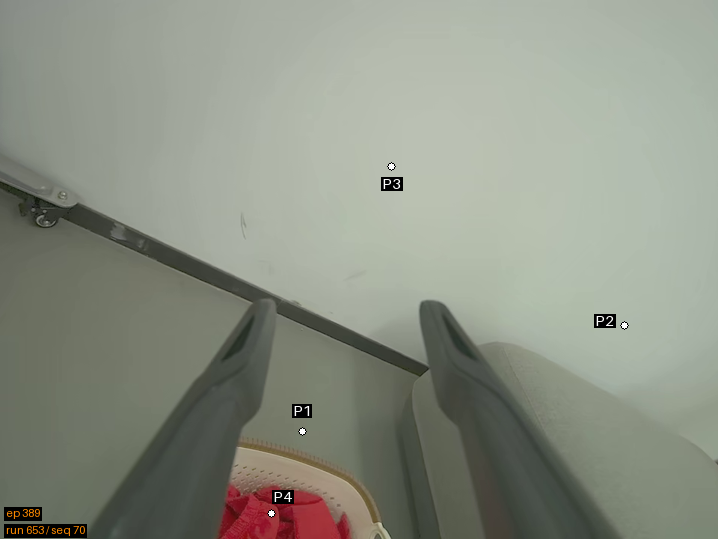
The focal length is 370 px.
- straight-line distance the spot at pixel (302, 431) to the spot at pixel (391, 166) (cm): 55
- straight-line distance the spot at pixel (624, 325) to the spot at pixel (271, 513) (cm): 101
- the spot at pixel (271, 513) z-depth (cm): 43
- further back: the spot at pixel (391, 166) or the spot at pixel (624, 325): spot at pixel (624, 325)
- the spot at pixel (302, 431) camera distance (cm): 70
